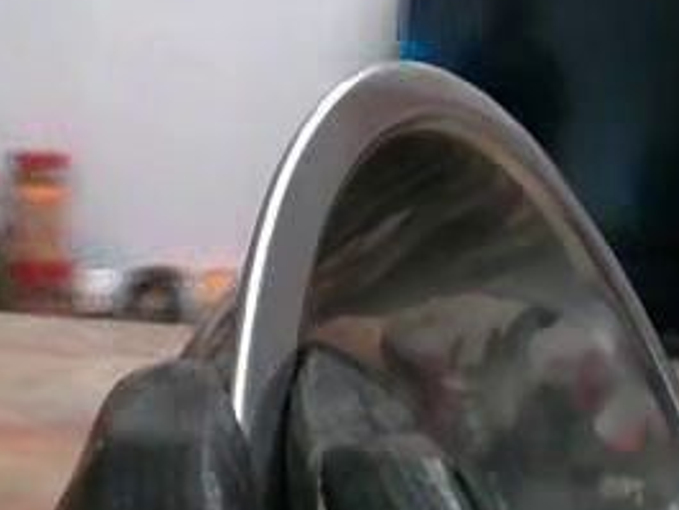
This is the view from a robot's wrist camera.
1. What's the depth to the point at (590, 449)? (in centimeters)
21.2
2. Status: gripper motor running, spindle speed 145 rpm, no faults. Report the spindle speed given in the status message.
The spindle speed is 145 rpm.
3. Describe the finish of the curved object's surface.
Shiny and reflective
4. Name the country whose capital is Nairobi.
Nairobi is the capital of Kenya.
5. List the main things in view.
Metal bowl, dark gripper fingers, red-and-orange container, pale wall, dark panel
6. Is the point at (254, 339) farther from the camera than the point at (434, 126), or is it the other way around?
point at (434, 126)
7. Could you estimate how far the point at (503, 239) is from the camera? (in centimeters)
19.1
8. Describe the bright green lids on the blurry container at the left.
The blurry container at the left has a red top, not a green one.
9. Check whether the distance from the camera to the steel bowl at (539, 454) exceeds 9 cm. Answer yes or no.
yes
